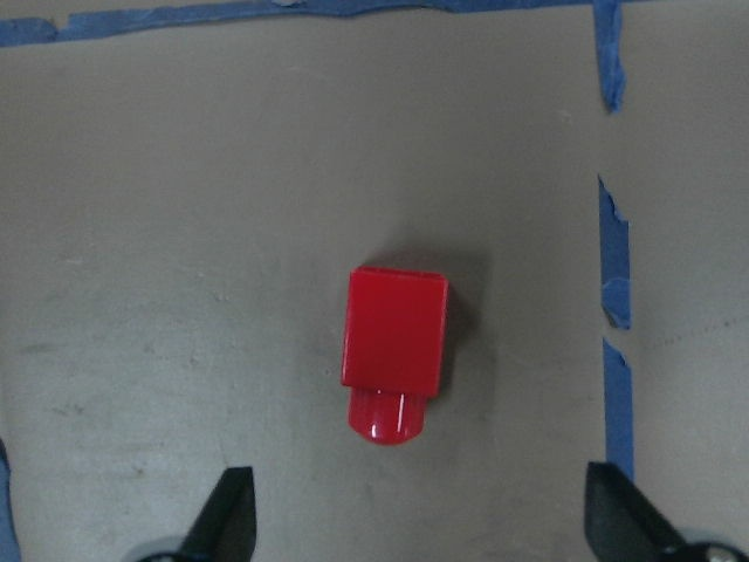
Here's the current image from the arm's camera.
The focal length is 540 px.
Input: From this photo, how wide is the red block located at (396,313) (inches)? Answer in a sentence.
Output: The width across the red block located at (396,313) works out to 1.2 in.
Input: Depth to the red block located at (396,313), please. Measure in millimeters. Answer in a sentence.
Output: In this image, the depth of the red block located at (396,313) is roughly 170 mm.
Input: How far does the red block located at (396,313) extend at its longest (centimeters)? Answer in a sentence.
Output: The true length of the red block located at (396,313), not its pixel size, is 5.7 cm.
